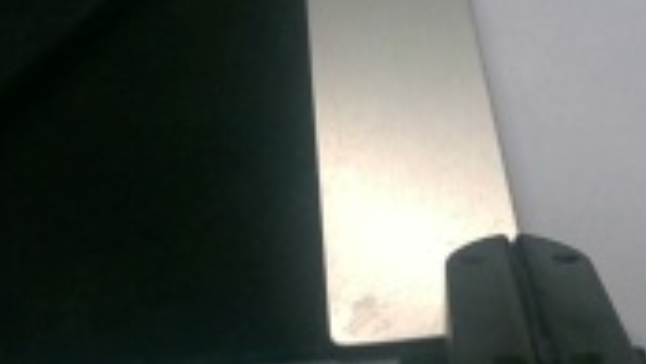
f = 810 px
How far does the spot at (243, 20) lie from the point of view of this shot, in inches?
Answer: 5.5 inches
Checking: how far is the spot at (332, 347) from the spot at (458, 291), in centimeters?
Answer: 1.9 centimeters
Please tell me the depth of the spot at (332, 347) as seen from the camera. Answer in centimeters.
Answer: 9.6 centimeters
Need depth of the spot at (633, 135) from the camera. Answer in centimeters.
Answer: 13.3 centimeters
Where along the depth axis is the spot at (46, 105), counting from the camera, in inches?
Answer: 5.0 inches
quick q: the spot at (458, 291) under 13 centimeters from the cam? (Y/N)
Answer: Y
